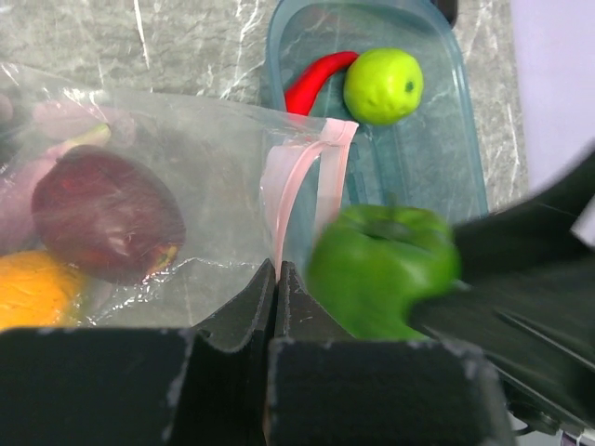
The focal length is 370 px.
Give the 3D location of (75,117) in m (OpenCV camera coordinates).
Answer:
(-0.165, -0.081, 0.269)

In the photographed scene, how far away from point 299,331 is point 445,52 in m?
0.41

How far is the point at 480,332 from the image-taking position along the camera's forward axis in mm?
149

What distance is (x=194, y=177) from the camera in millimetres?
316

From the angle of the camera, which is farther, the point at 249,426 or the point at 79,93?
the point at 79,93

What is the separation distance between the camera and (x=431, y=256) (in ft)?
0.53

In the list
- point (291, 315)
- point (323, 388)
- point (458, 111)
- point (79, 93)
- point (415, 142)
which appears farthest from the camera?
point (415, 142)

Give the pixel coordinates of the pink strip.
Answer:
(297,177)

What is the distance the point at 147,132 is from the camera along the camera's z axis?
296 millimetres

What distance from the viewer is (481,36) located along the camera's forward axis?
55.2 cm

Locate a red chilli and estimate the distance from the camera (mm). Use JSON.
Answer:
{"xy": [317, 80], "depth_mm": 348}

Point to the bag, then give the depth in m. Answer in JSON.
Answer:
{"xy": [186, 186], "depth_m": 0.312}

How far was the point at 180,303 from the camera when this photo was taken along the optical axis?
0.31 metres

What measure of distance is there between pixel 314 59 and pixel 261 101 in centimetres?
8.5

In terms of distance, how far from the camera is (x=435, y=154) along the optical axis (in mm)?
487

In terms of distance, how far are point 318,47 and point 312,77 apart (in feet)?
0.22

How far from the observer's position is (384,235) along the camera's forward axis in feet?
0.56

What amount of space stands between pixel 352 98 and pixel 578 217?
23.9 centimetres

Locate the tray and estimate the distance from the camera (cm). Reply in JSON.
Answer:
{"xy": [446, 168], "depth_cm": 50.0}

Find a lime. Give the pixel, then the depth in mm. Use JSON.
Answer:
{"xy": [384, 85], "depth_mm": 348}

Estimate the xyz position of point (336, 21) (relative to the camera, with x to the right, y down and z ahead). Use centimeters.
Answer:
(4.4, -22.6, 40.1)

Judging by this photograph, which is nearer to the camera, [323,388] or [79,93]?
[323,388]
